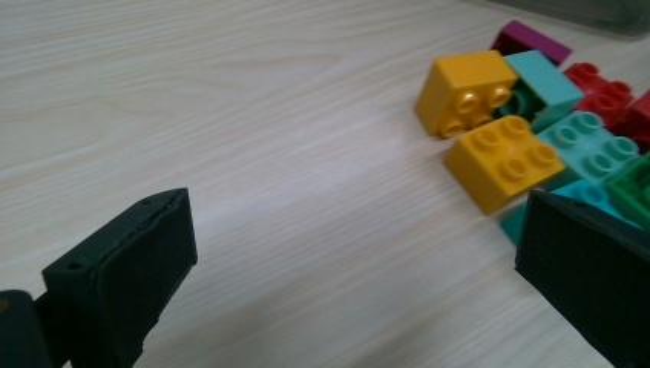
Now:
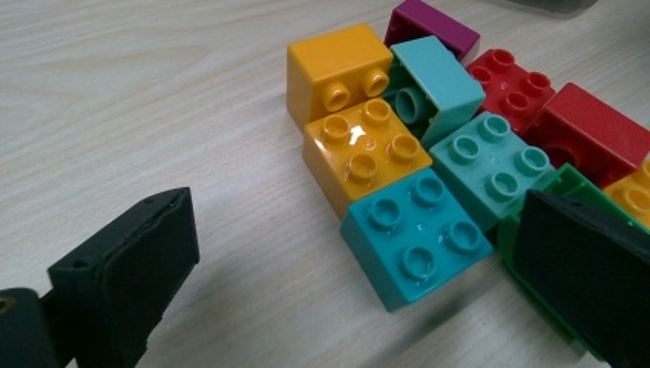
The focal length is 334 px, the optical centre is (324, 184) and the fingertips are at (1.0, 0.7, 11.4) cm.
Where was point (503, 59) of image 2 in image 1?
[589, 70]
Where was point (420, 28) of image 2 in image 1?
[523, 44]
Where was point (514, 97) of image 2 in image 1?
[602, 99]
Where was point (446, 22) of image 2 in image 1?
[544, 40]
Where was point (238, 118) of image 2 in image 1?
[369, 110]
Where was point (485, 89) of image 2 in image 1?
[582, 91]
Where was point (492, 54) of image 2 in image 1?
[578, 66]
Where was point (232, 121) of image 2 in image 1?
[365, 112]
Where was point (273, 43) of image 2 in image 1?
[389, 54]
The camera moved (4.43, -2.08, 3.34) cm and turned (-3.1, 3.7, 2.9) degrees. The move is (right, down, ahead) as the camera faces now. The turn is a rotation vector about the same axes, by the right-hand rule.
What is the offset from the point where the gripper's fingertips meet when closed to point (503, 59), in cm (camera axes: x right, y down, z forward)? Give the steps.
Same point in image 1: (589, 70)
Lens distortion: small
With the camera's turn undone = (589, 70) rotated by (3.1, -3.7, -2.9) degrees = (554, 43)
Shift in x = 554 - 503 = 51 px
Pixels from centre = 554 - 324 = 230 px
Depth = (focal length × move right - pixels from centre × move ahead) / shift = (334 × 4.43 - 230 × 3.34) / 51 = (1479.62 - 768.2) / 51 = 711.42 / 51 = 13.9 cm
Right of the camera = (x - centre x) × depth / focal length = (503 - 324) × 13.9 / 334 = 7.4 cm
Down from the camera = (y - centre y) × depth / focal length = (59 - 184) × 13.9 / 334 = -5.2 cm
Offset = (right, down, depth) - fingertips = (7.4, -5.2, 13.9) - (1.0, 0.7, 11.4) = (6.4, -5.9, 2.5) cm
Between the fingers? no
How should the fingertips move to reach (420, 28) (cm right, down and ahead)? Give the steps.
Same point in image 1: (523, 44)
Lens distortion: small
With the camera's turn undone = (523, 44) rotated by (3.1, -3.7, -2.9) degrees = (492, 18)
Shift in x = 492 - 420 = 72 px
Pixels from centre = 492 - 324 = 168 px
Depth = (focal length × move right - pixels from centre × move ahead) / shift = (334 × 4.43 - 168 × 3.34) / 72 = (1479.62 - 561.12) / 72 = 918.5 / 72 = 12.8 cm
Right of the camera = (x - centre x) × depth / focal length = (420 - 324) × 12.8 / 334 = 3.7 cm
Down from the camera = (y - centre y) × depth / focal length = (28 - 184) × 12.8 / 334 = -6.0 cm
Offset = (right, down, depth) - fingertips = (3.7, -6.0, 12.8) - (1.0, 0.7, 11.4) = (2.7, -6.7, 1.4) cm
Between the fingers? no
